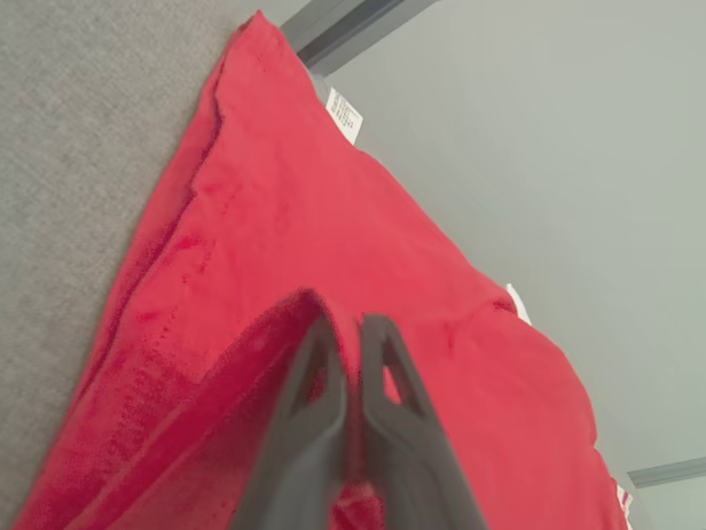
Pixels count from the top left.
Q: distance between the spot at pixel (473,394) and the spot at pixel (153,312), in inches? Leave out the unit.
6.1

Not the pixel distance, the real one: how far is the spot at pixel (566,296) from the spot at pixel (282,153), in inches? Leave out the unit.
26.7

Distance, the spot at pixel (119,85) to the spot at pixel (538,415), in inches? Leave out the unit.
9.6

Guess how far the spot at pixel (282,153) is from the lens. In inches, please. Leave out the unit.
8.4

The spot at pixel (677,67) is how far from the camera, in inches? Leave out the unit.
21.7

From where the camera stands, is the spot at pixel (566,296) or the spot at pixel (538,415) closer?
spot at pixel (538,415)

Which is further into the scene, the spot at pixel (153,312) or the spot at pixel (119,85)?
spot at pixel (119,85)

